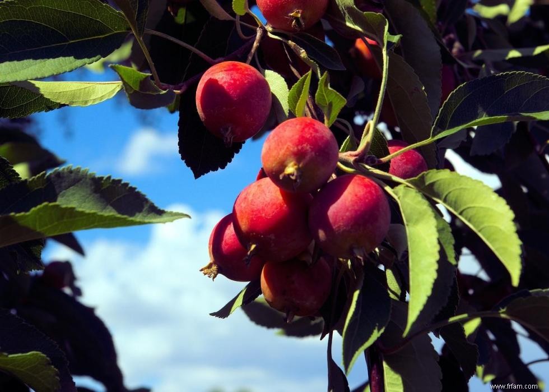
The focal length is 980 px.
the red crabapple @ [272, 221] depth estimate = 40.3 centimeters
the ripe red fruit @ [233, 101] z distance from camera = 42.7 centimeters
line length the red crabapple @ [272, 221] to the ripe red fruit @ [233, 101] = 5.9 centimeters
